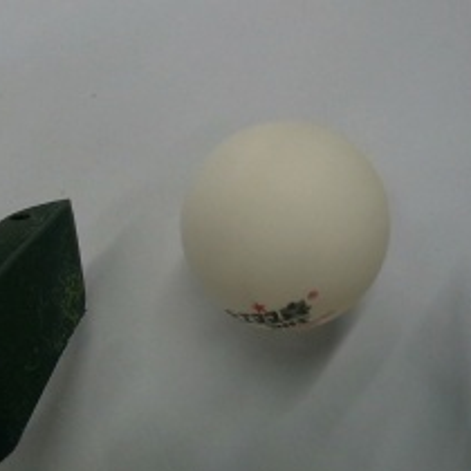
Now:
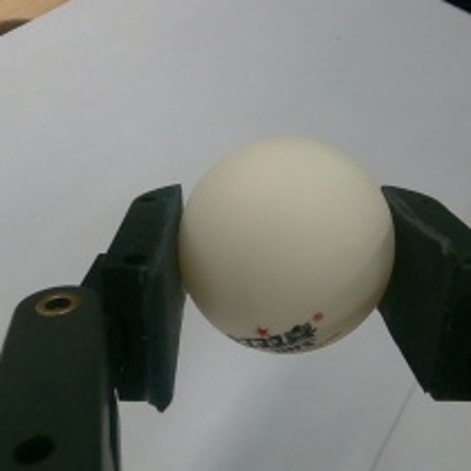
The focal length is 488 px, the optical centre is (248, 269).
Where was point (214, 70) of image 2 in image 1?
out of view
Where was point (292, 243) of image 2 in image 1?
moved
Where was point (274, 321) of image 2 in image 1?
moved
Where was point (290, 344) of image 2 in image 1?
on the gripper
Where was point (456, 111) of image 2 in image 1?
out of view
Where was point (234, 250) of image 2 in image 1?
moved
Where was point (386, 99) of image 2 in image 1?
out of view
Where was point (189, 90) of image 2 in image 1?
out of view
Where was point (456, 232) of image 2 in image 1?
on the gripper
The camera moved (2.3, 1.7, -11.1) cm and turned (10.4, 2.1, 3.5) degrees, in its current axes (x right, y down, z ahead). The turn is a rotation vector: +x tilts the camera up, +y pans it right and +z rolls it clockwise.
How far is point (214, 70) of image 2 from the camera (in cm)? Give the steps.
In image 1: out of view, so can't triangulate
Estimated depth: about 30.1 cm
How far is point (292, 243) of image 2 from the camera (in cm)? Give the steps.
In image 1: it moved, so can't triangulate
Estimated depth: about 9.0 cm
